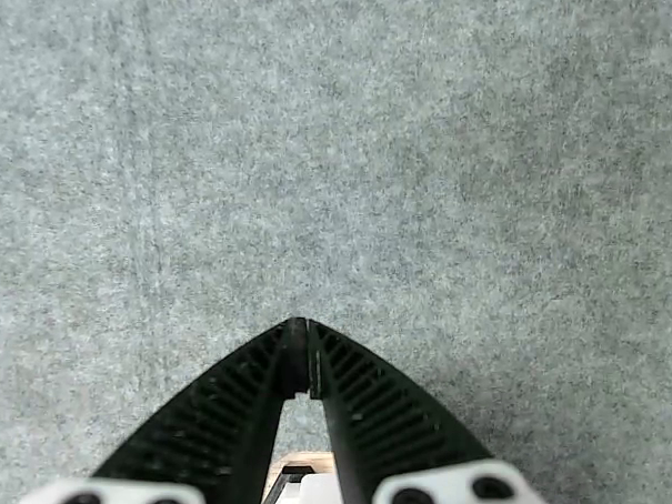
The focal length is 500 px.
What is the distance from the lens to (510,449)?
241mm

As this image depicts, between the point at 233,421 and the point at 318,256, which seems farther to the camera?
the point at 318,256

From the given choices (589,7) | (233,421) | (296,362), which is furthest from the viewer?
(589,7)

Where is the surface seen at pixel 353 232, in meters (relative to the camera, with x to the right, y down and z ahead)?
(0.008, -0.009, 0.232)

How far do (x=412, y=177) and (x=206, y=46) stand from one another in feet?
0.36

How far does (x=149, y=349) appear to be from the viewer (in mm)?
241

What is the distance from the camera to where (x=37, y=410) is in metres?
0.25

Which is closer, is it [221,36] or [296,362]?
[296,362]

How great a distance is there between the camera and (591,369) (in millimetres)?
236

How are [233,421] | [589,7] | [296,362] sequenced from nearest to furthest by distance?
[233,421] → [296,362] → [589,7]

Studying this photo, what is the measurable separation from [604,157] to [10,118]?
0.880 ft

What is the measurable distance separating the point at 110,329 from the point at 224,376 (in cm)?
15.9

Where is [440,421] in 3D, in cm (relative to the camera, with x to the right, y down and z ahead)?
(1.9, 3.1, 9.2)

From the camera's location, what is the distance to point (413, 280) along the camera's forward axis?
0.767 feet

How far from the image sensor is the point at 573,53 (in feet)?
0.72

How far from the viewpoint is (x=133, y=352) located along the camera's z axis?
0.24 metres

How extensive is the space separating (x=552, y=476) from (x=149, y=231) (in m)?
0.22

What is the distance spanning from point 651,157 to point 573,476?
151 mm

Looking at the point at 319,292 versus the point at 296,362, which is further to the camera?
the point at 319,292

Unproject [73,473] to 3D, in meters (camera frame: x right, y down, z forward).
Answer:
(-0.129, 0.109, 0.249)

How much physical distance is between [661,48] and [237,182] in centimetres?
19.5

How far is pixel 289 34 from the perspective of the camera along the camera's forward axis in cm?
22.2

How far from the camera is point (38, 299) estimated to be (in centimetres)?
23.9
